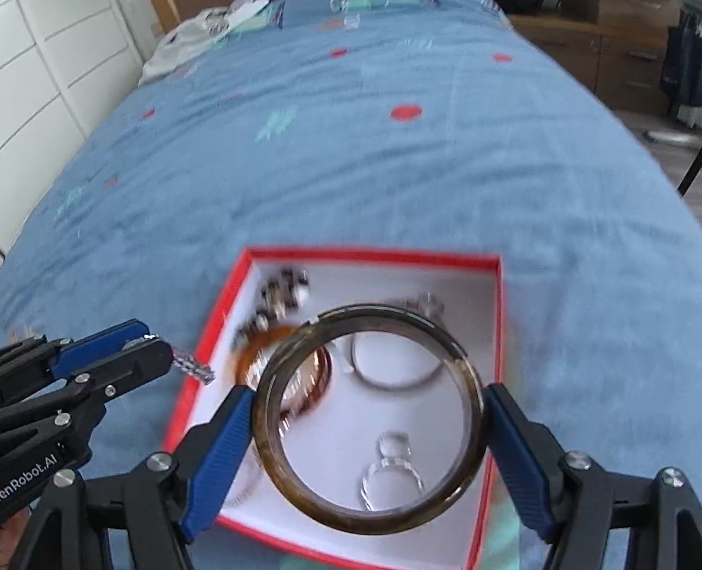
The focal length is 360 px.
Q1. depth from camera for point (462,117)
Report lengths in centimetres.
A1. about 41.0 cm

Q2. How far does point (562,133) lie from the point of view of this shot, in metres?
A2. about 0.353 m

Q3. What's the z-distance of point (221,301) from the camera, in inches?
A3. about 10.6 in

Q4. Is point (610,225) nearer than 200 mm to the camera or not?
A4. no

